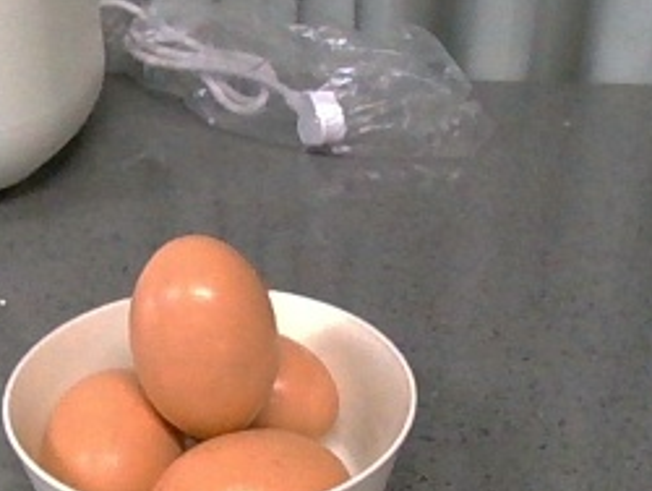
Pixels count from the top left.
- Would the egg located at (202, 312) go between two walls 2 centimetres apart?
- no
